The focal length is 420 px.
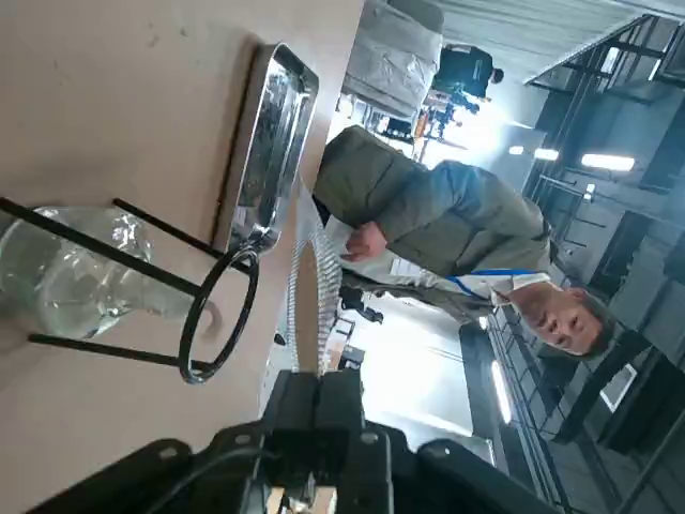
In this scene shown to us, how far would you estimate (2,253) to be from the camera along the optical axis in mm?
221

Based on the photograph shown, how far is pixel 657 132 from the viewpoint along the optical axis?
462.0 centimetres

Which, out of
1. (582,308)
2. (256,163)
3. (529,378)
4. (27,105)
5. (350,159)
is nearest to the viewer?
(27,105)

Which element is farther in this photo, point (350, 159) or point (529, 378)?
point (529, 378)

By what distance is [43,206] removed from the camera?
0.24 m

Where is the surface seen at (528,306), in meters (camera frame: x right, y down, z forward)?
(0.530, 0.132, 1.198)

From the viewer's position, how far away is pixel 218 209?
46.4 cm

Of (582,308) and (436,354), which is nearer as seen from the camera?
(582,308)

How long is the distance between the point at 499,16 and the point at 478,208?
418.2cm

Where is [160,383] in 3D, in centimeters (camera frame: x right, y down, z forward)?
(-20.9, 13.8, 46.3)

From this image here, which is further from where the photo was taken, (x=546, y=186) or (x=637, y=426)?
(x=546, y=186)

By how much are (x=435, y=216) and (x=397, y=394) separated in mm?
5557

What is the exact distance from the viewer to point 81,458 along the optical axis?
0.36 meters

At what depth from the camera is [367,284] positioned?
1185 mm

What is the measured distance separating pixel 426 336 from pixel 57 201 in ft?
23.57

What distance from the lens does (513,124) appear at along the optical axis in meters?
6.30

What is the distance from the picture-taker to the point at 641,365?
3.79 m

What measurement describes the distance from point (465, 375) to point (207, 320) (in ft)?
22.32

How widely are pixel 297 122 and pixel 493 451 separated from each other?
19.631 ft

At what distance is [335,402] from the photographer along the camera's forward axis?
0.12m

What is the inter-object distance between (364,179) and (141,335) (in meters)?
0.74

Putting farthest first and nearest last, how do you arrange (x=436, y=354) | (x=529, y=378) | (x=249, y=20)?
1. (x=436, y=354)
2. (x=529, y=378)
3. (x=249, y=20)

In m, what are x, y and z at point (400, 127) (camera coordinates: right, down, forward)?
(0.757, -1.835, 5.689)
